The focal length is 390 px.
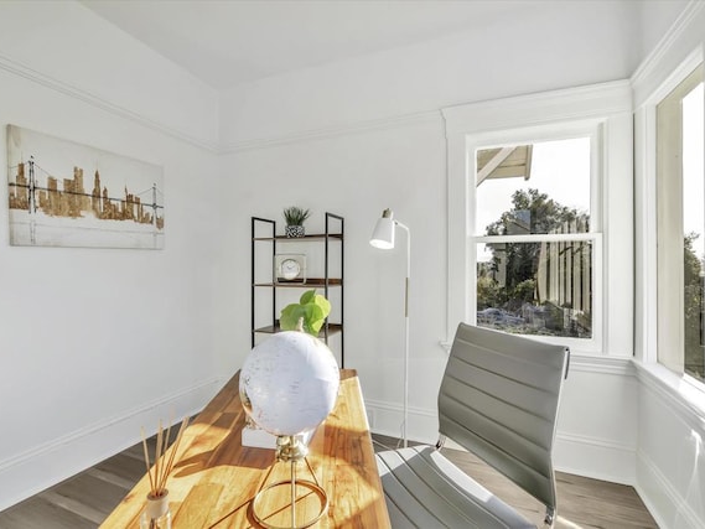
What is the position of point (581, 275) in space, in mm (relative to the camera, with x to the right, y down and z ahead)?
(1415, 69, 2448)

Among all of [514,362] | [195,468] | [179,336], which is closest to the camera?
[195,468]

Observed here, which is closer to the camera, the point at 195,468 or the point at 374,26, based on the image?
the point at 195,468

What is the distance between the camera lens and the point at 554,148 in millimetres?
2527

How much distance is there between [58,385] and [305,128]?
8.02 ft

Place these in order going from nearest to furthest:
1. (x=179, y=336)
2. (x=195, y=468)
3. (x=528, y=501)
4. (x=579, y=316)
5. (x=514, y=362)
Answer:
(x=195, y=468) → (x=514, y=362) → (x=528, y=501) → (x=579, y=316) → (x=179, y=336)

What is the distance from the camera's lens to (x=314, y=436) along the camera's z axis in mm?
1251

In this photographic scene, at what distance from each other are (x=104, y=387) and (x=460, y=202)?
268 centimetres

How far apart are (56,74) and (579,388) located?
363 cm

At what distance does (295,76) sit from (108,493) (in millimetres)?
3146

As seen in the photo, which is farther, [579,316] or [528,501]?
[579,316]

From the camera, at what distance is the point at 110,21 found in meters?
2.50

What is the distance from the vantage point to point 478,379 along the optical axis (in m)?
1.50

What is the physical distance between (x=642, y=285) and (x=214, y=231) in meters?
3.13

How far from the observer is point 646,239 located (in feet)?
7.14

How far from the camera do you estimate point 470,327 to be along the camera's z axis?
1634mm

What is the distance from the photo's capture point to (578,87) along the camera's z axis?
7.77ft

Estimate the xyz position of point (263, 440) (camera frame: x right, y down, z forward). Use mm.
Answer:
(-270, 530, 1155)

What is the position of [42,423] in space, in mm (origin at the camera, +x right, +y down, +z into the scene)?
(-1770, 905, 2141)

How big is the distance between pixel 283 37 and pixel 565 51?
1853 millimetres

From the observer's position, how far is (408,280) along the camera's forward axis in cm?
250

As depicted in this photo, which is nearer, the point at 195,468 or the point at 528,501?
the point at 195,468

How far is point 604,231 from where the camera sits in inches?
93.6
